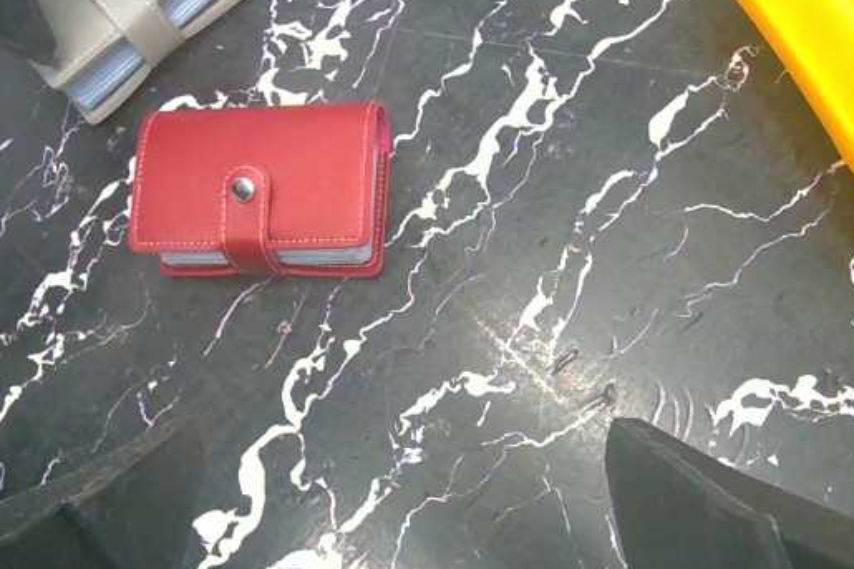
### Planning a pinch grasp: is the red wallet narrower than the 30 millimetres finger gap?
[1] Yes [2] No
[2]

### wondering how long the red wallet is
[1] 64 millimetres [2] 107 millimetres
[2]

